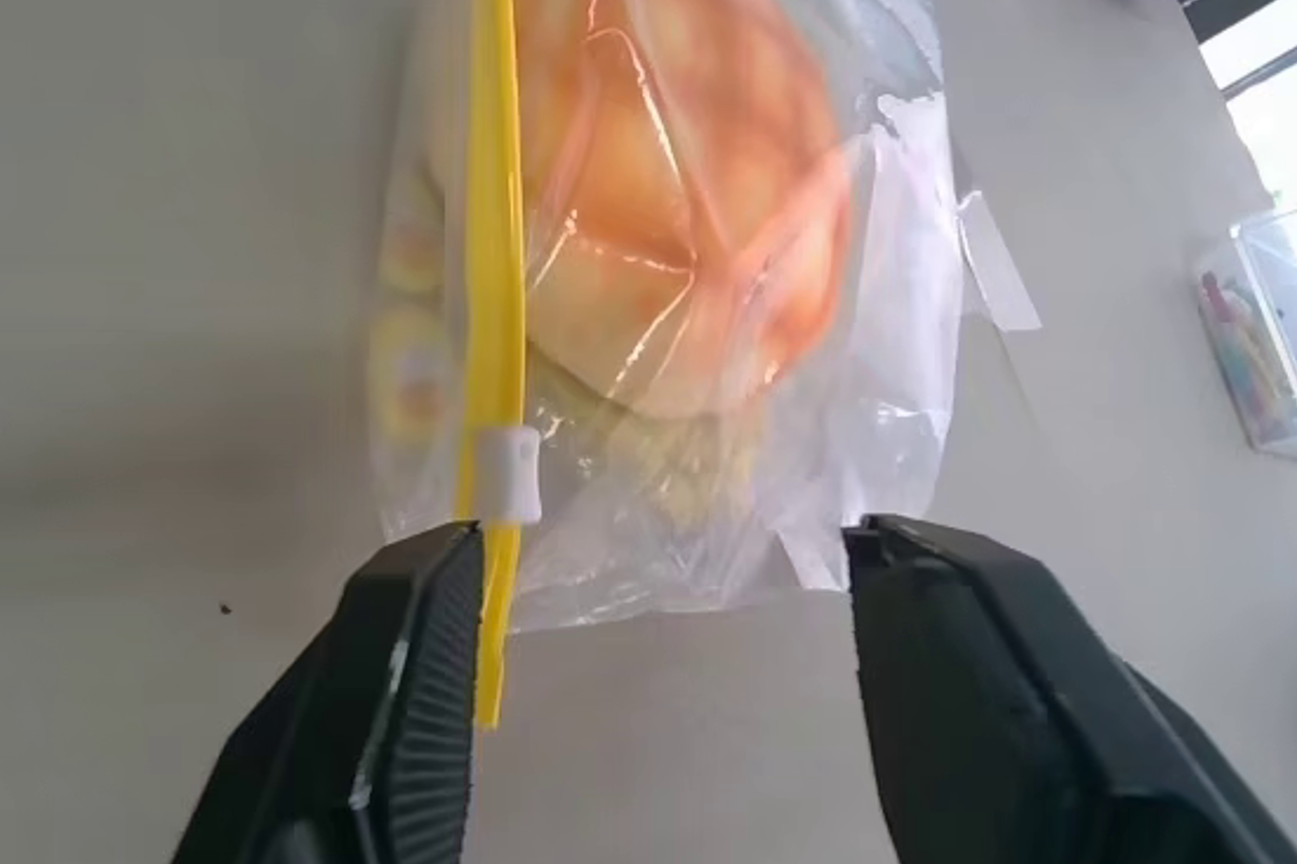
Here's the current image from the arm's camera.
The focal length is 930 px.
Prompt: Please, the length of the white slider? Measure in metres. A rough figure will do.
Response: 0.01 m

